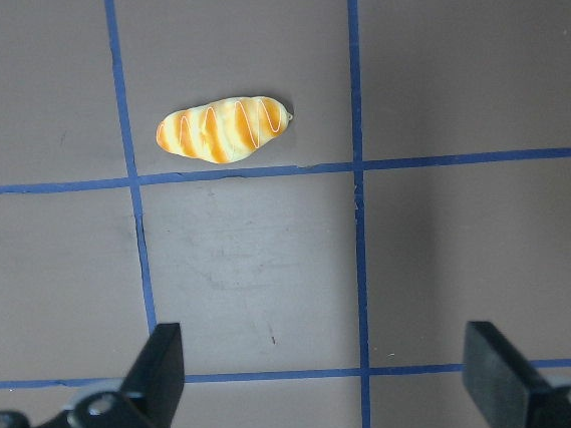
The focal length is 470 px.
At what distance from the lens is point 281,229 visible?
1.668 ft

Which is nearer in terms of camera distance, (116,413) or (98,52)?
(116,413)

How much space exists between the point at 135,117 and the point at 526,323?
478 millimetres

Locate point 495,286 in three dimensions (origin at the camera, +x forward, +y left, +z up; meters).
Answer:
(0.510, -0.229, -0.079)

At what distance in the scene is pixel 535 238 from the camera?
496 mm

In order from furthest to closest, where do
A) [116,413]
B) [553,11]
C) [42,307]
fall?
1. [42,307]
2. [553,11]
3. [116,413]

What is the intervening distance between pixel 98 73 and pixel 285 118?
0.200 meters

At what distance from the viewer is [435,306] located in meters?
0.519

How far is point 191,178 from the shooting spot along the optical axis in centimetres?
50.1

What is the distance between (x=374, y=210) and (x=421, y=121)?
103 millimetres

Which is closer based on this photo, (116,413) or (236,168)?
(116,413)

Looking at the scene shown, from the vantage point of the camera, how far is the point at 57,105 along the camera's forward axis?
49.2 cm

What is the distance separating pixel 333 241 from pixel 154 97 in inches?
9.48

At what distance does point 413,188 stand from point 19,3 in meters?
0.442

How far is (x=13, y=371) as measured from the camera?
0.562 metres

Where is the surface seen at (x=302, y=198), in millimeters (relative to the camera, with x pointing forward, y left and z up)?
(500, -18, 16)

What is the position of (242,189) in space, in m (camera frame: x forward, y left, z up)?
(0.501, 0.046, 0.026)

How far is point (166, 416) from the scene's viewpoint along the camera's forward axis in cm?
12.2

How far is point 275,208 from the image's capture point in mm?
504

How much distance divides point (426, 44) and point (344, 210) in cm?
18.5

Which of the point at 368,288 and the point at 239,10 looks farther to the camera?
the point at 368,288

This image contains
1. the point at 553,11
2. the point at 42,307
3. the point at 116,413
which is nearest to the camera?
the point at 116,413

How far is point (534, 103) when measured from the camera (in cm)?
46.7
